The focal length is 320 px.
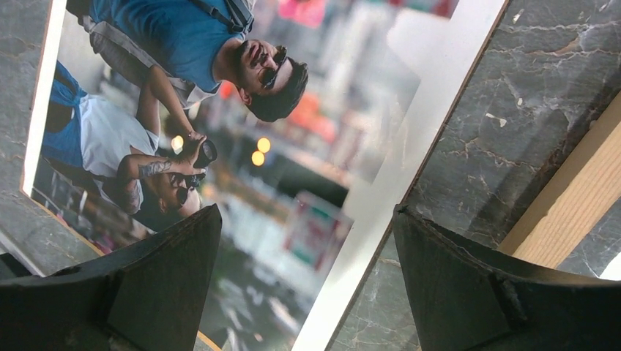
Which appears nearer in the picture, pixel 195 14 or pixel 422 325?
pixel 422 325

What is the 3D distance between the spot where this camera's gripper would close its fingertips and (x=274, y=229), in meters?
0.046

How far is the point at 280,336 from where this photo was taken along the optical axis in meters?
0.198

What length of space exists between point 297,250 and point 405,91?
0.343ft

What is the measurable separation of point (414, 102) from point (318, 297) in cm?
11.9

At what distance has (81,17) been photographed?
0.234 meters

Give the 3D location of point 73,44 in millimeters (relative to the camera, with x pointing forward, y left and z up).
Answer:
(241, 181, 102)

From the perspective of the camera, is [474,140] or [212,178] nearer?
[474,140]

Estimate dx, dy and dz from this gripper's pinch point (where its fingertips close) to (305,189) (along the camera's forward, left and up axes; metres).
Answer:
(0.027, 0.001, 0.009)

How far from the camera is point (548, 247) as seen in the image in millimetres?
120

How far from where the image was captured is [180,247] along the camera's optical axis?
0.102 m

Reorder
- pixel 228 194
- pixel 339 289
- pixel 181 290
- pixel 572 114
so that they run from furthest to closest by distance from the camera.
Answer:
pixel 228 194
pixel 339 289
pixel 572 114
pixel 181 290

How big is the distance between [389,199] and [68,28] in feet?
0.890

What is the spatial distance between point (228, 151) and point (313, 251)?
80 mm

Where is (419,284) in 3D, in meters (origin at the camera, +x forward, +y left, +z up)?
(0.114, -0.040, -0.039)

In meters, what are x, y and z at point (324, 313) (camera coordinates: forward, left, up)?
(0.183, -0.009, -0.080)

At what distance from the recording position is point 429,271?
105mm

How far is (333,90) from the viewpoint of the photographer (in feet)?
0.536

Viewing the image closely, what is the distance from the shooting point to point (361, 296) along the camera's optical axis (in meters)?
0.175

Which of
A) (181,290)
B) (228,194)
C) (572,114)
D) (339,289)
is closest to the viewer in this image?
(181,290)

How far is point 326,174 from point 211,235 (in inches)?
2.68

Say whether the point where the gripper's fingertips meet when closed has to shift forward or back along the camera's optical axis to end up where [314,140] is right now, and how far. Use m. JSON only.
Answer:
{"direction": "forward", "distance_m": 0.021}

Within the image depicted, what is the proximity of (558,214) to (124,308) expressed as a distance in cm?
14.4

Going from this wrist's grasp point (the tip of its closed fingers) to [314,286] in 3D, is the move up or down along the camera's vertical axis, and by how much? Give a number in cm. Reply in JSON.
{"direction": "down", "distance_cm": 4.7}

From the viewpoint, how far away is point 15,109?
288 millimetres

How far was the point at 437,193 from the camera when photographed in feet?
0.499

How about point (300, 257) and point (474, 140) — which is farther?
point (300, 257)
